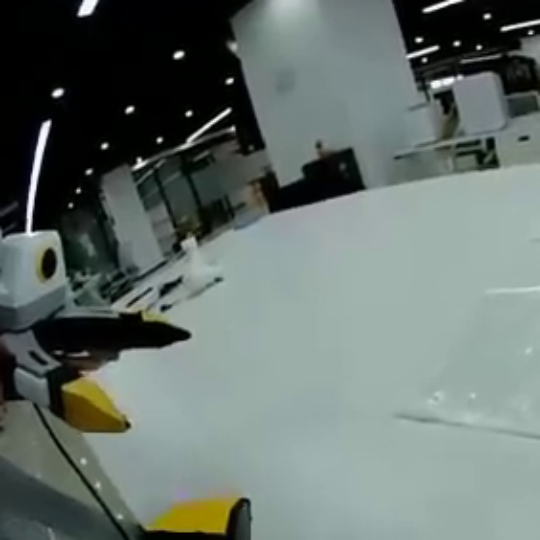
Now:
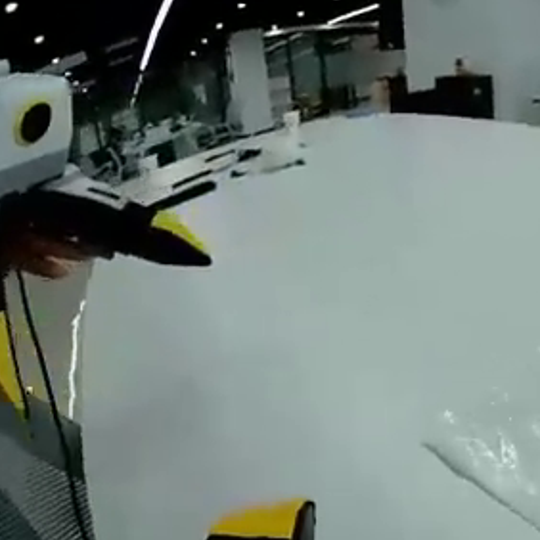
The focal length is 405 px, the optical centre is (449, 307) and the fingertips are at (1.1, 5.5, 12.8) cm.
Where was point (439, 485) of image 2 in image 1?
[419, 431]
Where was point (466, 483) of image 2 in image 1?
[436, 423]
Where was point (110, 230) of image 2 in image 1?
[113, 335]
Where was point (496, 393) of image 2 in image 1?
[433, 369]
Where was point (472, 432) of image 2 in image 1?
[429, 394]
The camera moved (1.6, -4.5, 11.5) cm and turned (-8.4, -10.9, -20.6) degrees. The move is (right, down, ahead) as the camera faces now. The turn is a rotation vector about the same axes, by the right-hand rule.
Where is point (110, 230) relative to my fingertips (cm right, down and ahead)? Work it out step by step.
In image 1: (113, 335)
Lens distortion: too large to triangulate
Depth by eye ~ 18.7 cm
Right of the camera ~ -21.7 cm
Down from the camera ~ -4.9 cm
Offset = (right, down, depth) - fingertips = (-21.7, -4.9, 18.7) - (1.1, 5.5, 12.8) = (-22.8, -10.4, 5.9) cm
Between the fingers? no
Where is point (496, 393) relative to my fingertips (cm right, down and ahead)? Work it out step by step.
In image 1: (433, 369)
Lens distortion: small
With the camera's turn undone = (433, 369) rotated by (8.4, 10.9, 20.6) degrees = (498, 315)
Parallax in y = 315 - 393 = -78 px
Pixels from centre = 315 - 307 = 8 px
Depth = (focal length * move down - pixels from centre * move ahead) / parallax = (405 * (-4.5) - 8 * 11.5) / (-78) = (-1822.5 - 92) / (-78) = -1914.5 / (-78) = 24.5 cm
Right of the camera = (x - centre x) * depth / focal length = (496 - 449) * 24.5 / 405 = 2.8 cm
Down from the camera = (y - centre y) * depth / focal length = (393 - 307) * 24.5 / 405 = 5.2 cm
Offset = (right, down, depth) - fingertips = (2.8, 5.2, 24.5) - (1.1, 5.5, 12.8) = (1.7, -0.3, 11.7) cm
Between the fingers? no
